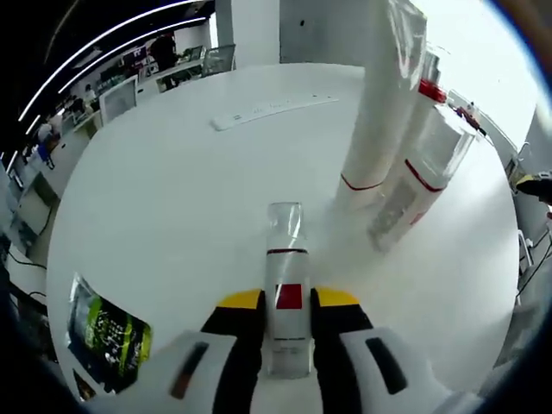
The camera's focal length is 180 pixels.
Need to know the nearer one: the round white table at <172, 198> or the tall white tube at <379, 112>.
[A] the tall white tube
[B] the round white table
[A] the tall white tube

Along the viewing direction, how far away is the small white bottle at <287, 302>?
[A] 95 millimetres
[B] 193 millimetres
[A] 95 millimetres

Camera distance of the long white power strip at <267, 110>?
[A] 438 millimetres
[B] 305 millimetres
[B] 305 millimetres

